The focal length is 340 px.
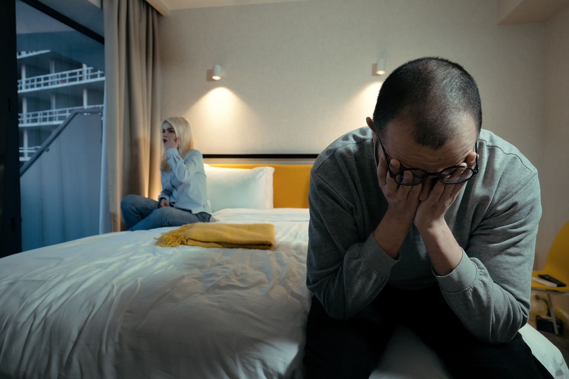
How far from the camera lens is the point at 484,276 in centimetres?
77

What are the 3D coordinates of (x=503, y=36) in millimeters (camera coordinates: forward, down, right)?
(2857, -1337, 1921)

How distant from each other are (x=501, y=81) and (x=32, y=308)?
11.4 ft

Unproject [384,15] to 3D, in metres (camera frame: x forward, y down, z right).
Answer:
(3.05, -1.62, 0.93)

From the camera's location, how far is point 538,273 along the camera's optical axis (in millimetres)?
2086

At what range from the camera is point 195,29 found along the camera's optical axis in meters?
3.43

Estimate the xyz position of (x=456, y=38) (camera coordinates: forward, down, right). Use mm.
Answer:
(2937, -1358, 1541)

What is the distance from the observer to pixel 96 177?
124 inches

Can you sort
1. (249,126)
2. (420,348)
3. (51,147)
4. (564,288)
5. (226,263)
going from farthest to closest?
(249,126) > (51,147) > (564,288) > (226,263) > (420,348)

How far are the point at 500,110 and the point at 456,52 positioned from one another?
64cm

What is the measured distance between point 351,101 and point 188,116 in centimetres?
167

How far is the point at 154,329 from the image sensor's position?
3.05 ft

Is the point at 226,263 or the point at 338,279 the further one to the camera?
the point at 226,263

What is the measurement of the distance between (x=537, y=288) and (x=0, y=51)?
3641 mm

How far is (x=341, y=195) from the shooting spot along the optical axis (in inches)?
34.4

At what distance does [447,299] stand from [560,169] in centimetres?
246

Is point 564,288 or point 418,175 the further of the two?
point 564,288

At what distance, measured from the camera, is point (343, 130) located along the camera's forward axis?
3.18 meters

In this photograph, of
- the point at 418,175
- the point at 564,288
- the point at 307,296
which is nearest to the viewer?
the point at 418,175

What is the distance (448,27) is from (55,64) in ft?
10.9

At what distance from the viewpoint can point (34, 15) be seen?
8.53ft

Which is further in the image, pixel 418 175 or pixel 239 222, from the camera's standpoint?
pixel 239 222

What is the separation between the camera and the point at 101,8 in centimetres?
276
